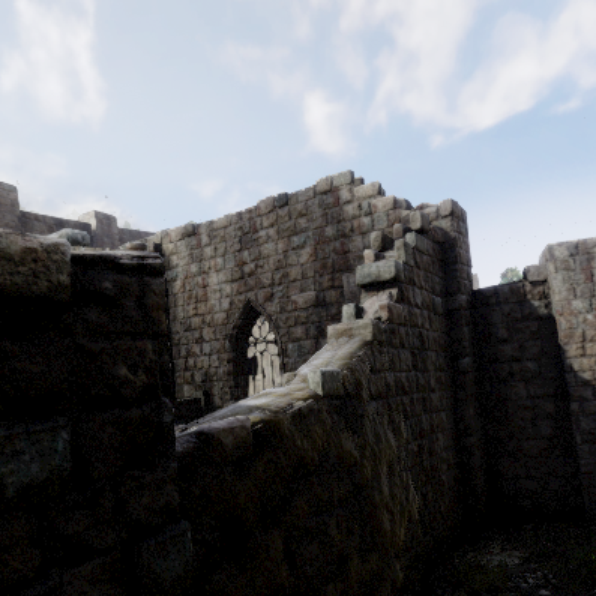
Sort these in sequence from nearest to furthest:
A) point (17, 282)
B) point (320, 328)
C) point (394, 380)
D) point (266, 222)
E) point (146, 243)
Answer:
point (17, 282)
point (394, 380)
point (320, 328)
point (266, 222)
point (146, 243)

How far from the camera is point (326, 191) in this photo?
1326cm

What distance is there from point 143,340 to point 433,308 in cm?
762

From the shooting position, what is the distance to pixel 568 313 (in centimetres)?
1041

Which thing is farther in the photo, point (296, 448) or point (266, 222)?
point (266, 222)

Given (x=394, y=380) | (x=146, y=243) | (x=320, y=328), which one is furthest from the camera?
(x=146, y=243)

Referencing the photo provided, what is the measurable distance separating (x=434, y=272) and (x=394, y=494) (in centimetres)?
515

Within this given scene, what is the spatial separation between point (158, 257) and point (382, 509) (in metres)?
4.88

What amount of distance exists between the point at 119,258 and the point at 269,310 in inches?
418

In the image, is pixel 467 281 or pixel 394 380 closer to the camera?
pixel 394 380

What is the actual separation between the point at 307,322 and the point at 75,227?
18.1 meters

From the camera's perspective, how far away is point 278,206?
1408 cm

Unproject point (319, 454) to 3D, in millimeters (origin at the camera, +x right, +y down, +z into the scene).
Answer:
(268, 1863, 5521)

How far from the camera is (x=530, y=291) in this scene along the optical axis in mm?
11147

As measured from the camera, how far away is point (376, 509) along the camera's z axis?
20.8ft

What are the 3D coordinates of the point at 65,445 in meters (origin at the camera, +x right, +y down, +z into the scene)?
(-1.29, 0.84, 2.79)

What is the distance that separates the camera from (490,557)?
8.16m

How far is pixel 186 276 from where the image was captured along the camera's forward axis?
16.1 m

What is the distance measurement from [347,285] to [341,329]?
4.89 metres

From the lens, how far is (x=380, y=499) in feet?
21.5

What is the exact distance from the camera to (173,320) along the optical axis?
640 inches

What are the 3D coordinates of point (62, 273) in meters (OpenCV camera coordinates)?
(-1.33, -0.11, 3.00)
